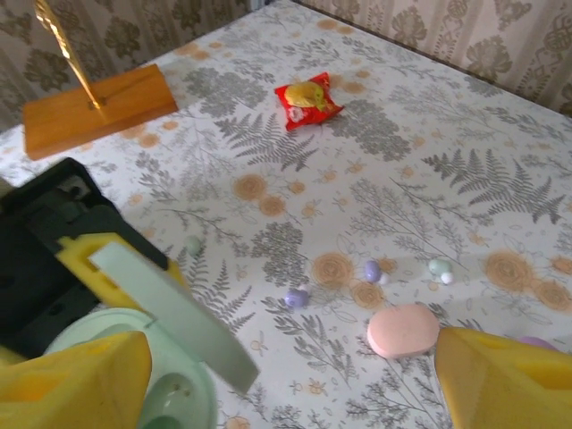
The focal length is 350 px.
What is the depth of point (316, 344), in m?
0.31
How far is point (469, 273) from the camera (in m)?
0.34
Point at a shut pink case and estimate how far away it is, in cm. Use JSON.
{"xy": [403, 329], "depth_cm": 29.0}
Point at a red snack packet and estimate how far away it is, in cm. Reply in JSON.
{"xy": [307, 96], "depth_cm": 48.2}
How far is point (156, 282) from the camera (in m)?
0.09
